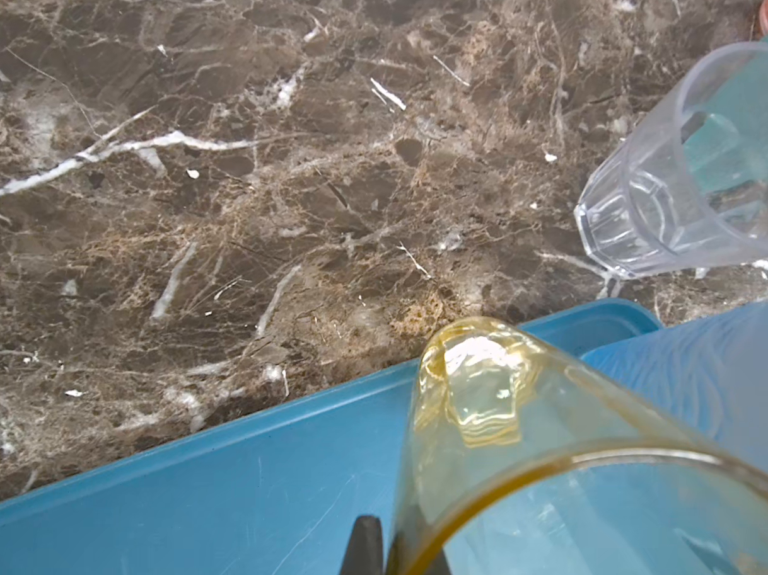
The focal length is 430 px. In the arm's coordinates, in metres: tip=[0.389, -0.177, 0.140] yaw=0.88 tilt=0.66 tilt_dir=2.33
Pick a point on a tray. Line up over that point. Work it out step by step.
Tray: at (158, 567)
Spot straight below the gripper: (388, 546)
Gap right in the image ≈ -0.097 m
Gap up in the image ≈ -0.045 m
Image right, in the arm's axes = (cos(yaw), sin(yaw)) = (cos(0.88), sin(0.88)) = (0.637, 0.771)
Image up, in the arm's axes = (-sin(yaw), cos(yaw)) = (-0.771, 0.637)
Move = gap right · image right + gap up · image up = -0.097 · (0.637, 0.771) + (-0.045) · (-0.771, 0.637) = (-0.027, -0.103) m
New position = tip + move = (0.389, -0.177) + (-0.027, -0.103) = (0.362, -0.280) m
Length of the move = √((-0.027)² + (-0.103)²) = 0.106 m
Lined up to begin with (within 0.02 m)? 0.106 ≥ 0.02, so no
